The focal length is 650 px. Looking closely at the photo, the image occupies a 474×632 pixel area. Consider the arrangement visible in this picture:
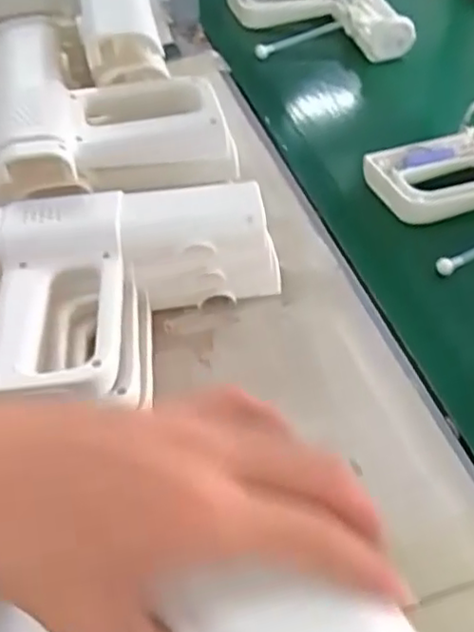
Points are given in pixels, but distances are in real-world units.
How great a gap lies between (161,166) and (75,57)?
0.224 m

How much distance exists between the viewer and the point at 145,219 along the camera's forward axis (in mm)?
471

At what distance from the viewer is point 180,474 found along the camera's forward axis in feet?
0.652

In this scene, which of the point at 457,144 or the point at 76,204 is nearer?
the point at 76,204

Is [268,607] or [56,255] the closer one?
[268,607]

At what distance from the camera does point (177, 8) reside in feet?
2.912

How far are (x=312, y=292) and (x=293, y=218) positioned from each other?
0.326ft

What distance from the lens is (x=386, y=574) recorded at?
0.216m

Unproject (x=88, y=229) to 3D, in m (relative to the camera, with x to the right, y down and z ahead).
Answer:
(-0.105, -0.060, 0.458)

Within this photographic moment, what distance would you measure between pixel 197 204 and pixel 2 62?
251 mm

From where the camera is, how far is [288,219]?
0.604 meters

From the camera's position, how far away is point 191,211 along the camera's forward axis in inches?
18.47

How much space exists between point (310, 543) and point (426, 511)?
9.28 inches

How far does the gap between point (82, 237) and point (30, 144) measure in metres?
0.082

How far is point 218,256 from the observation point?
491mm

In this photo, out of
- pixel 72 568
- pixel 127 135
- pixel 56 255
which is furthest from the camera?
pixel 127 135

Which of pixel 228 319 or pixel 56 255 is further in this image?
pixel 228 319

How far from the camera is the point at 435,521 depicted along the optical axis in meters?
0.411

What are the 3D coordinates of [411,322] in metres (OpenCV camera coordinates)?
(0.160, 0.007, 0.590)

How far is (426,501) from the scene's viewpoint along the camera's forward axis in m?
0.419

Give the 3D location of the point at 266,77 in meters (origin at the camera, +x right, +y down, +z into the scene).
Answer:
(0.038, -0.313, 0.868)

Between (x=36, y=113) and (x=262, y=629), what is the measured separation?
17.29 inches

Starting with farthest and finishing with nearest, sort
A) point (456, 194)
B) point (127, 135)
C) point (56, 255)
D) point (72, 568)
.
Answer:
point (456, 194)
point (127, 135)
point (56, 255)
point (72, 568)
